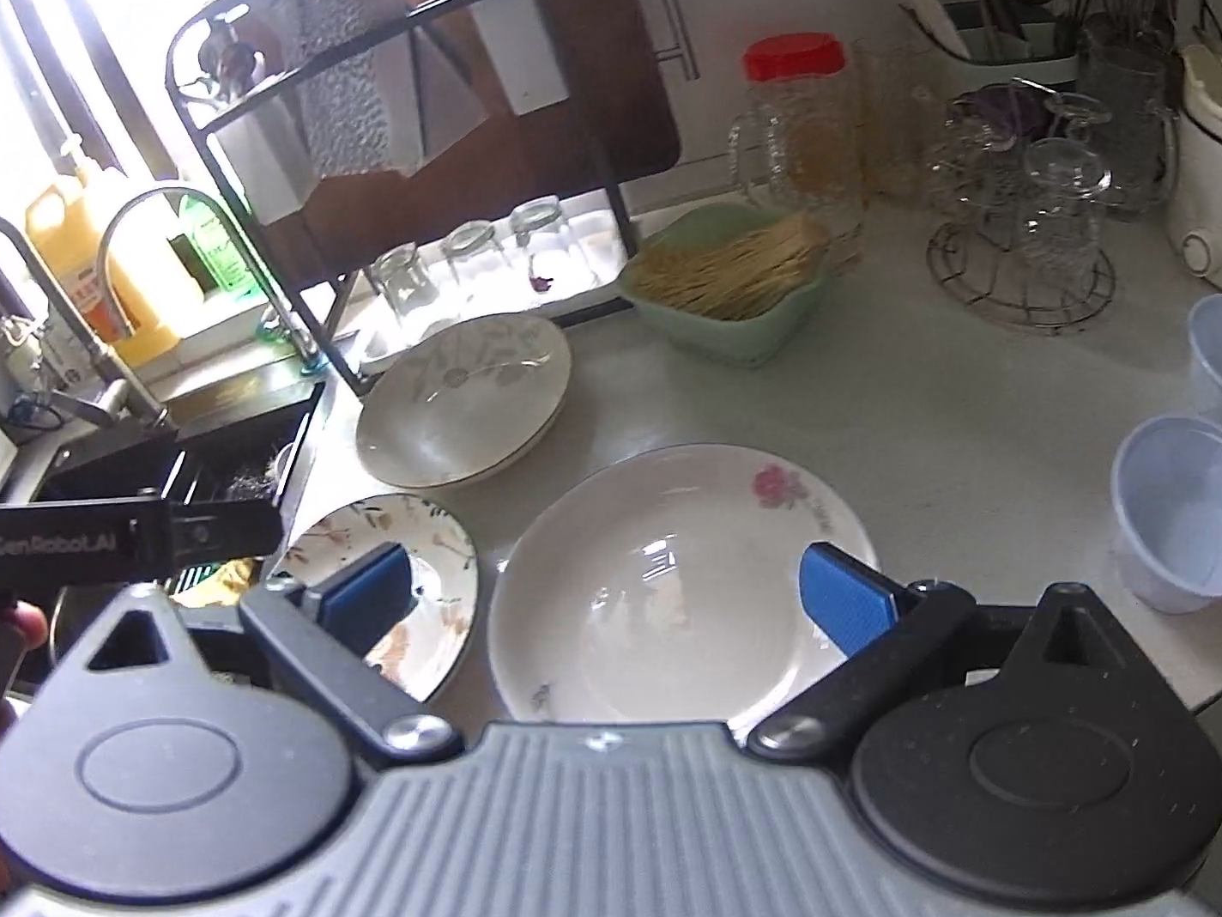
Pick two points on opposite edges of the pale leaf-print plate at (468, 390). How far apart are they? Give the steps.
Physical span ≈ 18.3 cm
Edges: (358, 456), (570, 350)
Span in the image = sqrt((570 - 358)^2 + (456 - 350)^2) = 237 px
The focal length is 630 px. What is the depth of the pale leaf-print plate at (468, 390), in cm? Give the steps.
Depth = focal length * physical span / span in the image = 630 * 18.3 / 237 = 48.6 cm
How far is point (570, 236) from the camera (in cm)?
53.9
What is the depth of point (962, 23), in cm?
45.7
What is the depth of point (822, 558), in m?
0.118
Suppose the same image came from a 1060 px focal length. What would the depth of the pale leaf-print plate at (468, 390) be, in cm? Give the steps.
Depth = focal length * physical span / span in the image = 1060 * 18.3 / 237 = 81.8 cm
